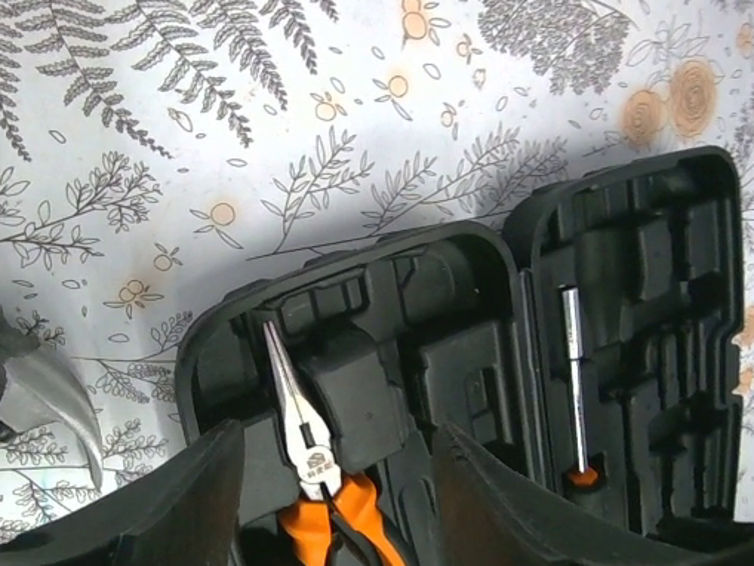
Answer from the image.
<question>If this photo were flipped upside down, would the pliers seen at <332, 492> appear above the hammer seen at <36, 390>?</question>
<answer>Yes.</answer>
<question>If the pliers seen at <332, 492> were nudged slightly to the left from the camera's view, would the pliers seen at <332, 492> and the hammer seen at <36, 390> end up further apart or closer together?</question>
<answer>Closer together.</answer>
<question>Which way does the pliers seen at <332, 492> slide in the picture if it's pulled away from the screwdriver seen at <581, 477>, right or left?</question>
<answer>Left.</answer>
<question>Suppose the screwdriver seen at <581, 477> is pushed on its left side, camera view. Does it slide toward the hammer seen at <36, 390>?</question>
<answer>No.</answer>
